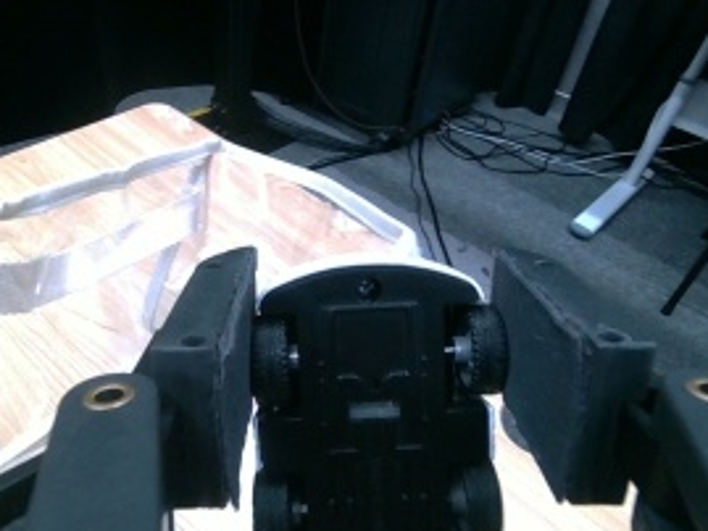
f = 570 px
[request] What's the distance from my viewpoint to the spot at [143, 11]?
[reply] 1388 millimeters from the camera.
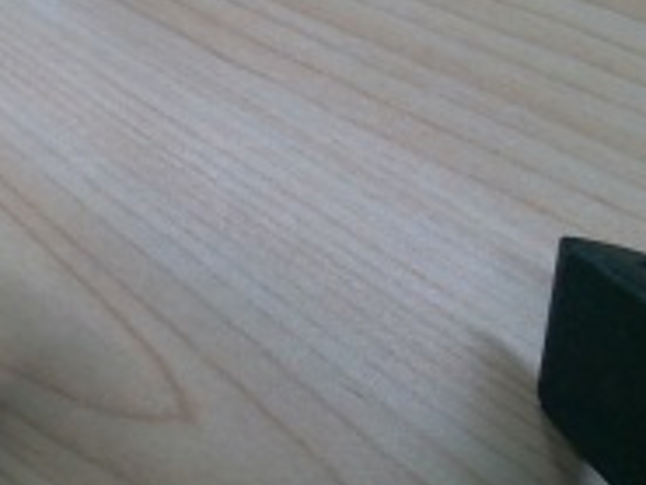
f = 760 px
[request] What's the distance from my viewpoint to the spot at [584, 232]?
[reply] 125 millimeters from the camera.
